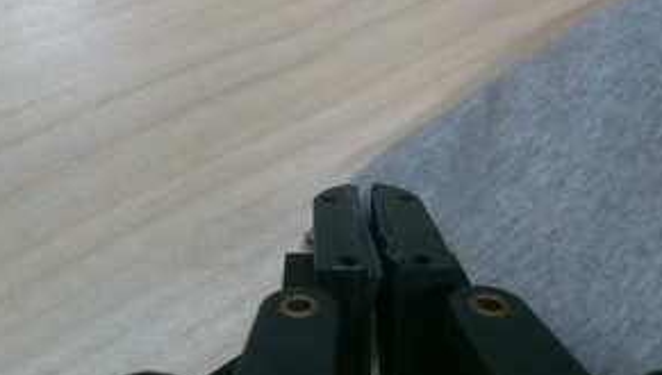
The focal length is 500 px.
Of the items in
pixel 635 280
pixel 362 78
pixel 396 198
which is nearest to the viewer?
pixel 396 198

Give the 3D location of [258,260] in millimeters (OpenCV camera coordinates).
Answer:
(-18, 18, 123)

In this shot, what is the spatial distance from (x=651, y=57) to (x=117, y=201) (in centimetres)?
18.1

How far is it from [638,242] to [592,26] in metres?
0.087

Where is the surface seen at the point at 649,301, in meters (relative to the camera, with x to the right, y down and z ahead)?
(0.075, 0.027, 0.117)

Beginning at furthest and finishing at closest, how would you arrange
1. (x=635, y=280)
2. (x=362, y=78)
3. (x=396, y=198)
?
(x=362, y=78) → (x=635, y=280) → (x=396, y=198)

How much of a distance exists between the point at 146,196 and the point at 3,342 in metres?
0.045

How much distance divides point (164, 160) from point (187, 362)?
2.08 inches

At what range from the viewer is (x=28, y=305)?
0.361 ft

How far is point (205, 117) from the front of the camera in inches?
5.50

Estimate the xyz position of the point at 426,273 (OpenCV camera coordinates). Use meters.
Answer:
(0.015, 0.013, 0.077)

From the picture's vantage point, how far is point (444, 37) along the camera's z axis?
16.8cm

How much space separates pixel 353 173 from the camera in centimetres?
13.5

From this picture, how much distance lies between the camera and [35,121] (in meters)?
0.131

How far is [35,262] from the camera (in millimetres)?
114

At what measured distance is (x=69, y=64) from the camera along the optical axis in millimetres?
140

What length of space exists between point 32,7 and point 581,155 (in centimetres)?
17.0

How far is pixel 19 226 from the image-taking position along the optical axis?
0.118 m

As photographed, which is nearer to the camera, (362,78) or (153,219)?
(153,219)

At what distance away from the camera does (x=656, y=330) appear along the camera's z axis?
11.0cm

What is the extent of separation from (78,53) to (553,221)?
14.1 cm

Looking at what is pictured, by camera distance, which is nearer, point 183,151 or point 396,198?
point 396,198
